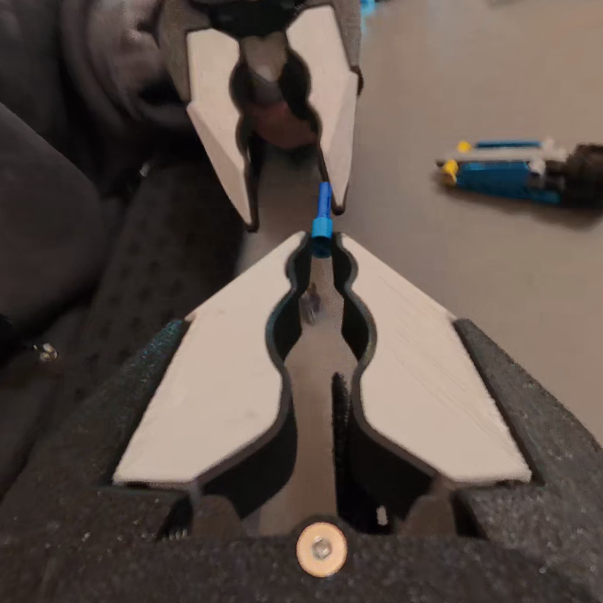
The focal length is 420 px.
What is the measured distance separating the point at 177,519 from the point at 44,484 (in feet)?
0.070

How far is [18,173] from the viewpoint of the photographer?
303 mm

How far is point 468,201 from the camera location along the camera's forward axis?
23.4 cm

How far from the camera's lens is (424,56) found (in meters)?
0.320

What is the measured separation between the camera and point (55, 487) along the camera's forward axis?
6.6cm

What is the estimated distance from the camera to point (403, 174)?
26.5cm

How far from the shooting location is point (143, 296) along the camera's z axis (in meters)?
0.272

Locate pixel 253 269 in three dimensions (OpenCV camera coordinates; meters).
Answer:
(-0.012, -0.009, 0.113)

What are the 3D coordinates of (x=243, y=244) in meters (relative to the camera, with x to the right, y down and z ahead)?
(-0.038, -0.041, 0.290)

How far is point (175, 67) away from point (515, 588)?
22.1cm

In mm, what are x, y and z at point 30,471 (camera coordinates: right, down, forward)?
(-41, 25, 69)

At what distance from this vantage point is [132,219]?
0.315 meters

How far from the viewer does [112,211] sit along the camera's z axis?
0.365 m

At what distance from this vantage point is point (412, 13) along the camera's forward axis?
1.185 ft
